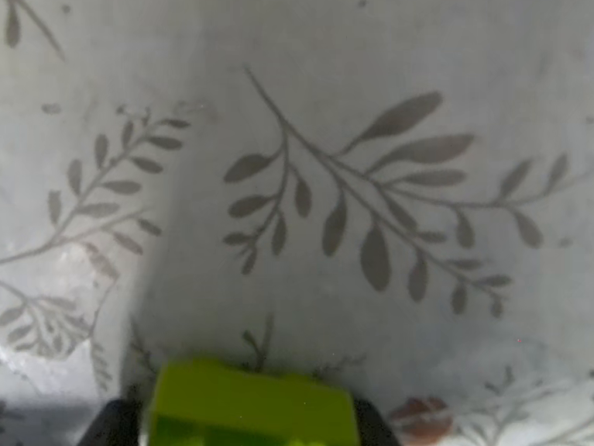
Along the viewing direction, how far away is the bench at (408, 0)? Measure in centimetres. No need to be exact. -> ~7 cm
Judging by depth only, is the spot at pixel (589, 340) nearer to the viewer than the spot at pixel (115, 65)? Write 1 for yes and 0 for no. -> 0
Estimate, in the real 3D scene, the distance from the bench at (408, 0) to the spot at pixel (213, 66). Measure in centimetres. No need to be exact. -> ~3 cm
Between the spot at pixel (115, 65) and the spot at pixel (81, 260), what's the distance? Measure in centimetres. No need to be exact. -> ~3 cm
